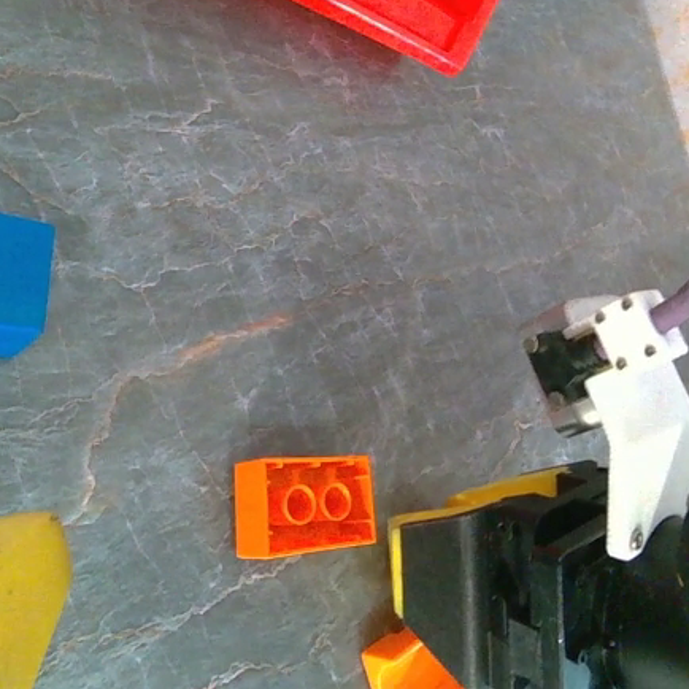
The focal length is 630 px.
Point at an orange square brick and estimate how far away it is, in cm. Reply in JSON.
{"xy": [296, 504], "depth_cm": 21.9}
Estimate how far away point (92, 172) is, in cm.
22.0
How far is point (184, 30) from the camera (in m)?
0.264
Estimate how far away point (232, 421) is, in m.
0.230
